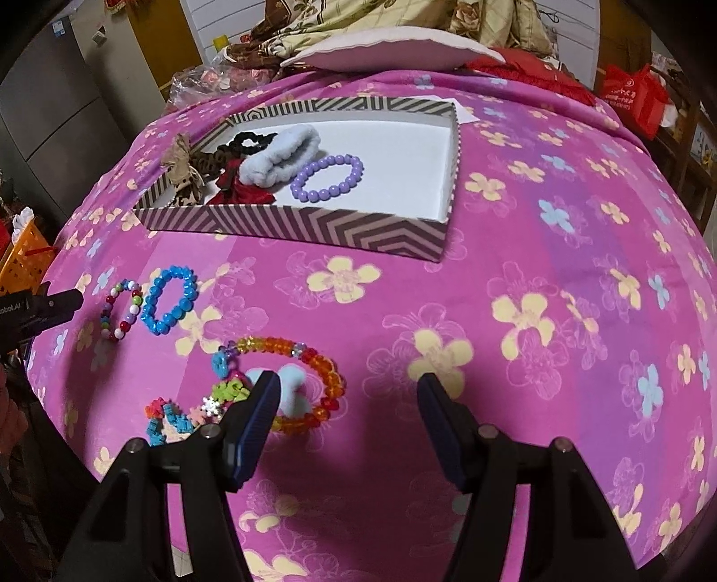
> Can you tell how far the spot at [168, 292] is from the camera in meters?
I'd say 0.202 m.
> Which object has the greater depth, the spot at [441, 138] or the spot at [549, 202]?
The spot at [441, 138] is deeper.
> How far is the spot at [441, 138] to the spot at [345, 366] in meters?
Looks like 0.270 m.
> Judge whether the spot at [525, 111] lies more than 0.7 m away from the camera. Yes or no?
No.
> I'm trying to figure out if the spot at [375, 206] or the spot at [345, 366] is closer to the camera. Which?
The spot at [345, 366] is nearer.
> How far is the spot at [549, 202] from the spot at [291, 446] in meters?
Approximately 0.284 m.
